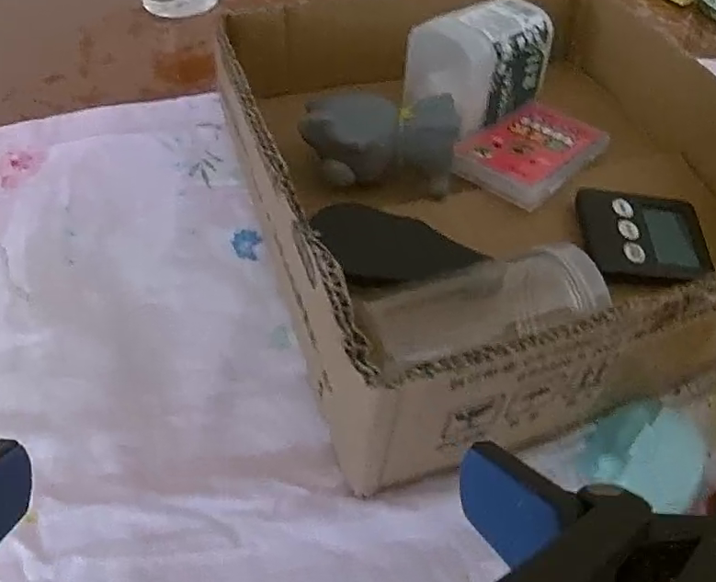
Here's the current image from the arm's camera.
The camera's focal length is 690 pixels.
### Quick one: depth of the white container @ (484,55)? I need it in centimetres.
approximately 32.0 cm

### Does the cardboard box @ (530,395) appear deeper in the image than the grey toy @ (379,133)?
no

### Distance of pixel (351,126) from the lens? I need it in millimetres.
approximately 296 mm

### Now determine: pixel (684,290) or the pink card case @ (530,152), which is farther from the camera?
the pink card case @ (530,152)

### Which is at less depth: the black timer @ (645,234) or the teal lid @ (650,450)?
the teal lid

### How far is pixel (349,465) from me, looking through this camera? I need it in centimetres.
approximately 22.9 cm

